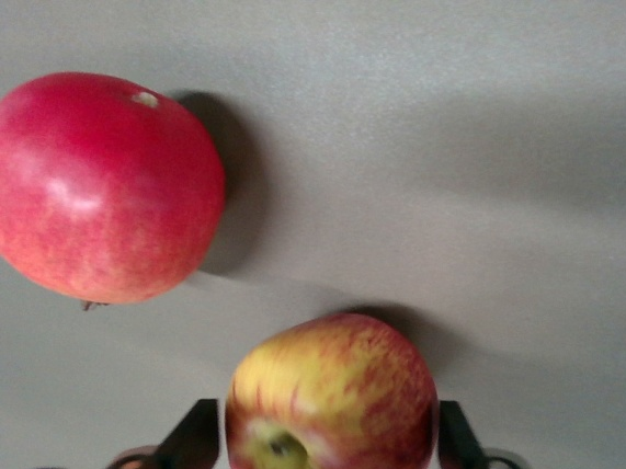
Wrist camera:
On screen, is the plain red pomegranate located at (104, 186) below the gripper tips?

No

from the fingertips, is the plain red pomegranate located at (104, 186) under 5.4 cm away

No

